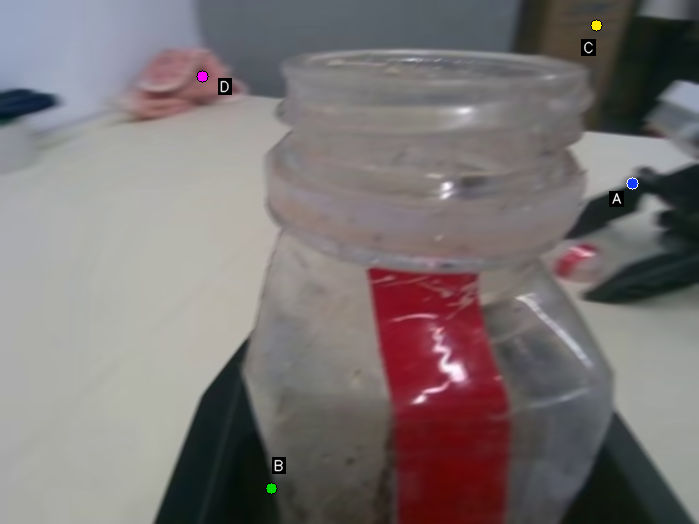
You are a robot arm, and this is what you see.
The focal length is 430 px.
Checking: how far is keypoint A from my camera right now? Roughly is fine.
around 28 centimeters
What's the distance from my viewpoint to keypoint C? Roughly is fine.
around 83 centimeters
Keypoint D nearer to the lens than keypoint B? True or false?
false
